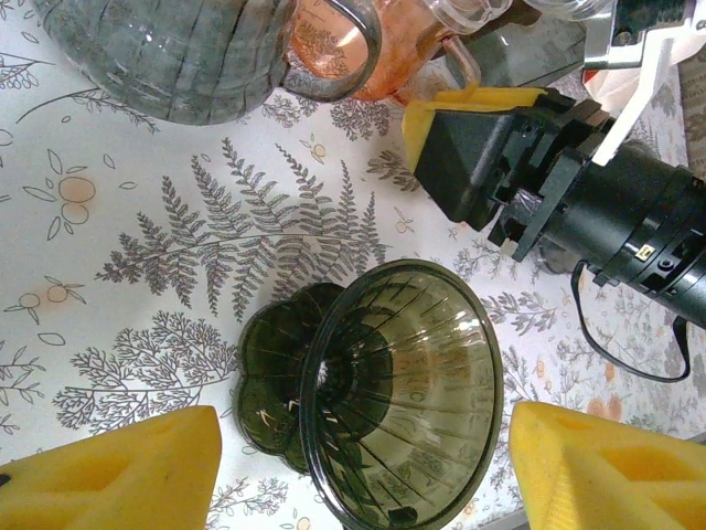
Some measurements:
Depth estimate for the spot at pixel (135, 368), please. Roughly is fine. Reply in plain English.
The z-distance from the camera to the spot at pixel (135, 368) is 183 millimeters.
Estimate the distance from the camera to the spot at pixel (94, 212). Roughly is fine. Reply in plain English.
From the lens, the spot at pixel (94, 212) is about 180 millimeters away.
Distance of the spot at pixel (182, 300) from the lens? Roughly is fine. Reply in plain English.
The z-distance from the camera to the spot at pixel (182, 300) is 197 millimeters.
How far into the scene is the spot at pixel (585, 448), counting from the camera? Roughly is fine. Reply in plain English.
From where the picture was taken, the spot at pixel (585, 448) is about 68 millimeters away.
i need the depth for the spot at pixel (402, 234)
Roughly is fine. Reply in plain English.
The spot at pixel (402, 234) is at a depth of 284 millimeters.
